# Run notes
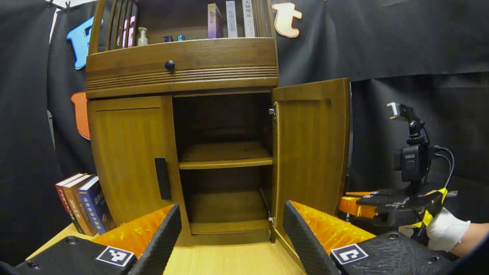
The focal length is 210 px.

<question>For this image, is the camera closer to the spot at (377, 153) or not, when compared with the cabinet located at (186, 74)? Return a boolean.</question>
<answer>False</answer>
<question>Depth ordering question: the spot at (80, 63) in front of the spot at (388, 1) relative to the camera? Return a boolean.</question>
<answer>False</answer>
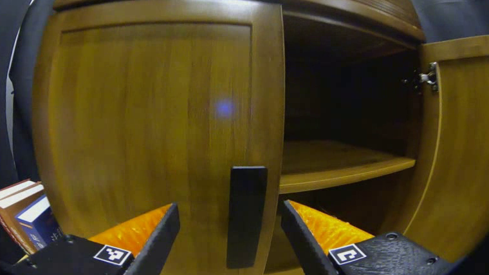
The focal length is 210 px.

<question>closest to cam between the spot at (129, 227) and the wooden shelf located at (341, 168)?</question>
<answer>The spot at (129, 227)</answer>
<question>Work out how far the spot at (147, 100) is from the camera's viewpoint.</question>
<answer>17.0 cm</answer>
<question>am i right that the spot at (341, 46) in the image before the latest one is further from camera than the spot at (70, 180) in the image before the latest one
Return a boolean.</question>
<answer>True</answer>
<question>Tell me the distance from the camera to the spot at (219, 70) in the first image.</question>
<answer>50.0 cm</answer>
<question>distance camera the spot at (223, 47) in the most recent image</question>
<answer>17.4 cm</answer>
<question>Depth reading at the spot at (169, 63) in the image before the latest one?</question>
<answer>46.7 cm</answer>
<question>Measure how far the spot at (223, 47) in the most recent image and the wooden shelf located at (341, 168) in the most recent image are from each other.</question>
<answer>23.5 cm</answer>
